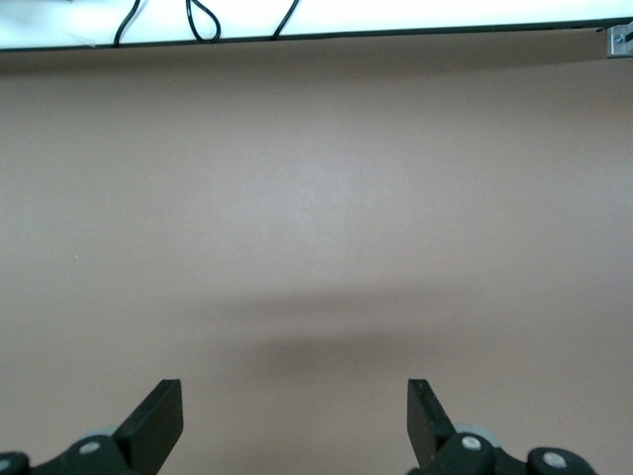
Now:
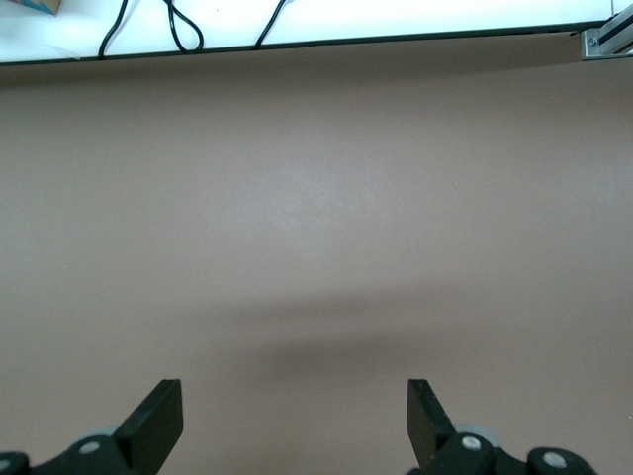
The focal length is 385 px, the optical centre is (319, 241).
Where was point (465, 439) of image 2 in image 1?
on the gripper
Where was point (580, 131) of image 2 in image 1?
[602, 130]
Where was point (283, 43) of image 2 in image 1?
[301, 34]
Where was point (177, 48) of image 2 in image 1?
[194, 38]
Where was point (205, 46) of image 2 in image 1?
[222, 35]
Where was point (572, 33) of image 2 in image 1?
[598, 29]
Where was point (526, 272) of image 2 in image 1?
[543, 273]
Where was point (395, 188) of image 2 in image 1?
[412, 185]
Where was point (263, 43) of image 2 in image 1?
[281, 33]
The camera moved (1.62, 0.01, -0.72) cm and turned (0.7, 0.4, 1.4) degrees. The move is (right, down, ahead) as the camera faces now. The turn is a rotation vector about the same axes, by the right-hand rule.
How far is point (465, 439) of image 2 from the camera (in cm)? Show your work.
Same point in image 1: it moves with the camera, so can't triangulate
Depth ≈ 10.5 cm
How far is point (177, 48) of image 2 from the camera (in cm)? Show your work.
Same point in image 1: (194, 38)
Lens distortion: small
With the camera's turn undone = (194, 38) rotated by (-0.7, -0.4, -1.4) degrees = (187, 47)
Disparity in x = 187 - 177 = 10 px
Pixels from centre = 187 - 319 = -132 px
Depth = (focal length * move right - pixels from centre * move ahead) / disparity = (385 * 1.62 - (-132) * (-0.72)) / 10 = (623.7 - 95.04) / 10 = 528.66 / 10 = 52.9 cm
